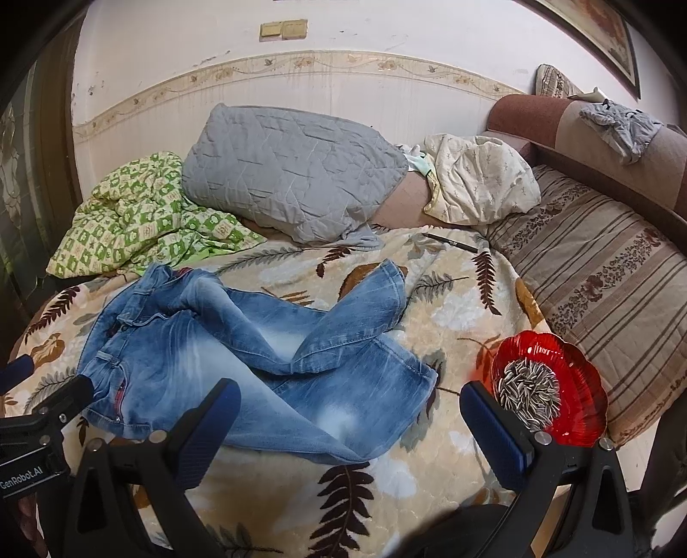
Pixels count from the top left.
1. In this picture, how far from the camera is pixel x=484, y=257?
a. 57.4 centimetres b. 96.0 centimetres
a. 57.4 centimetres
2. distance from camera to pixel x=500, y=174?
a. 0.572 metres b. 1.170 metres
a. 0.572 metres
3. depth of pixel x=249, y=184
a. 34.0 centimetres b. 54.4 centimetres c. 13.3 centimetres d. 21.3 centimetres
b. 54.4 centimetres
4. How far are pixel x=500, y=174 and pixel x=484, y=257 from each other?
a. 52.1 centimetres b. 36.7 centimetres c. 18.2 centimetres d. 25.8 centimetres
d. 25.8 centimetres
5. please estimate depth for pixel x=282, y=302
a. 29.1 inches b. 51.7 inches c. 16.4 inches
c. 16.4 inches
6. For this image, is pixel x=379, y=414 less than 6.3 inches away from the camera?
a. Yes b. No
b. No
